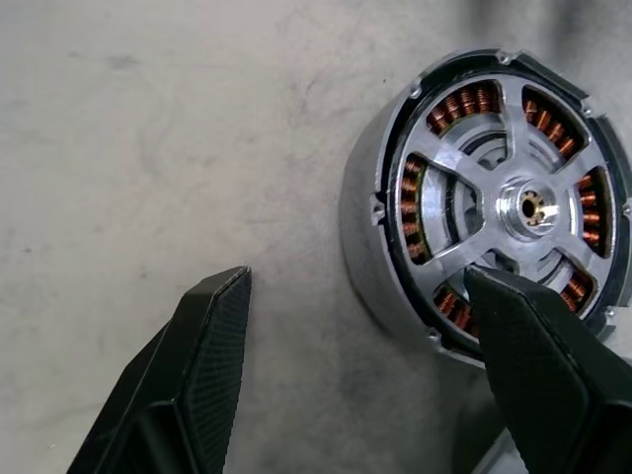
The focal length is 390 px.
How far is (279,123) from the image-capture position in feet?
0.38

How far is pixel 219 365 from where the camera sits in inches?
2.87

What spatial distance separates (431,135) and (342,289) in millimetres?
49

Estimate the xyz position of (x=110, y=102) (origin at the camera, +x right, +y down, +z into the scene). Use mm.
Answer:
(-52, -35, 100)

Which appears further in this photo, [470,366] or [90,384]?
[470,366]

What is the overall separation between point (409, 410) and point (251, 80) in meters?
0.11

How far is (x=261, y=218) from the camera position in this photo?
109mm

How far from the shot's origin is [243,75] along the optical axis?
11.3cm

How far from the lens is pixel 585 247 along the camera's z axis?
11.3cm

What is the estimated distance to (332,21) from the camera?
126mm

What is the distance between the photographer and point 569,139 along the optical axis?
120 millimetres

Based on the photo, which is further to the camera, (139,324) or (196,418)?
(139,324)

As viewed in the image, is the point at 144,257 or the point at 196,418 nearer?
the point at 196,418

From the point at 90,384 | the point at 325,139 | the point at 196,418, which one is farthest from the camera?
the point at 325,139

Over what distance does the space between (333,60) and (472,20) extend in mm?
64

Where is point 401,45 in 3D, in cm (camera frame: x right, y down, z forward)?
(3.1, -6.6, 13.5)

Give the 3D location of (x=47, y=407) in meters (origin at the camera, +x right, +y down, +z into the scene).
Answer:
(-0.059, 0.038, 0.087)

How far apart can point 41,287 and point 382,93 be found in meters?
0.11

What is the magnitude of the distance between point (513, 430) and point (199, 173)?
0.308 ft

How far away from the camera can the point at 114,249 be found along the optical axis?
9.6cm

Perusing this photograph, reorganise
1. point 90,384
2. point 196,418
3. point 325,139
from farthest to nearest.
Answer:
point 325,139
point 90,384
point 196,418

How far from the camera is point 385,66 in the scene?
0.13 meters

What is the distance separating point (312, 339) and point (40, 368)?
6.5cm
